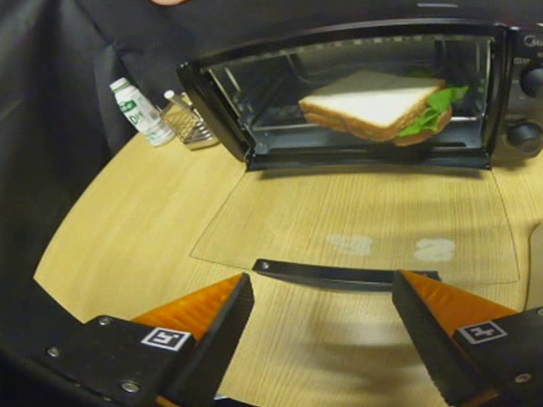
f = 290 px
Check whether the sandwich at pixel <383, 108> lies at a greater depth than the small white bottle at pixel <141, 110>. no
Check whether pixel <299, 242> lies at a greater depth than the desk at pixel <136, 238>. no
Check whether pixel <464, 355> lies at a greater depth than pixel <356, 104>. no
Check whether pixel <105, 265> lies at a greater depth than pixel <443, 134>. yes
